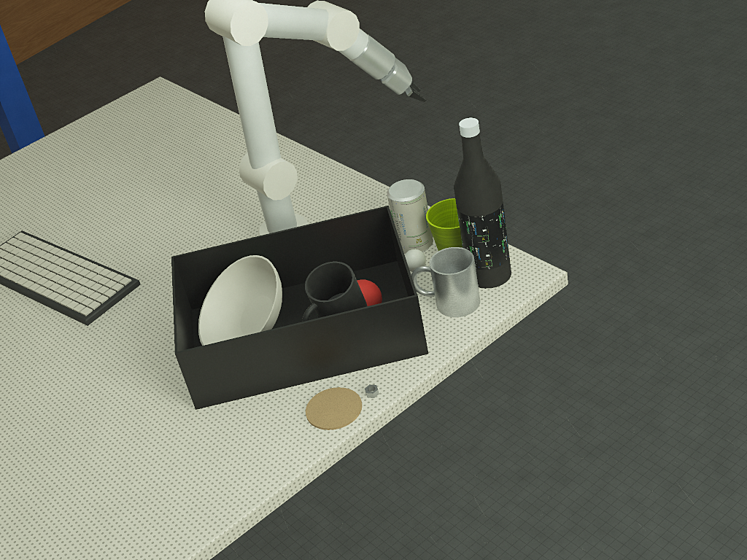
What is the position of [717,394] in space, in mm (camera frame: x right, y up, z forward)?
(823, -273, 2724)

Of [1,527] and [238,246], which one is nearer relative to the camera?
[1,527]

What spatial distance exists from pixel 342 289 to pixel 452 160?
6.366 feet

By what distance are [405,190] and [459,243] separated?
0.133 m

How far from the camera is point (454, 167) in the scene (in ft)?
12.128

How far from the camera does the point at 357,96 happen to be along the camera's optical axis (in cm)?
417.8

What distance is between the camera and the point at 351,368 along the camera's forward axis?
1.805 metres

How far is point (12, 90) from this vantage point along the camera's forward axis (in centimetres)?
382.8

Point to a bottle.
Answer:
(481,211)

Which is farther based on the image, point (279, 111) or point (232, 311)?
point (279, 111)

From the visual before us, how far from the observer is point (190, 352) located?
1.733 meters

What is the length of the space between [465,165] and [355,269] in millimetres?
321

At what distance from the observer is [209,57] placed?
4.643 meters

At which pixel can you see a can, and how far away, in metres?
[410,214], 1.969 metres

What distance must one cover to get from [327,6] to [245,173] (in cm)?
33.3

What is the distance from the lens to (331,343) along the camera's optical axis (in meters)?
1.768

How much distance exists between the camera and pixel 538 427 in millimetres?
2737

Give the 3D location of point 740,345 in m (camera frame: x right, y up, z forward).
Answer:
(0.914, -0.165, 2.838)

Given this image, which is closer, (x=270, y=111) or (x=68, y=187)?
(x=270, y=111)
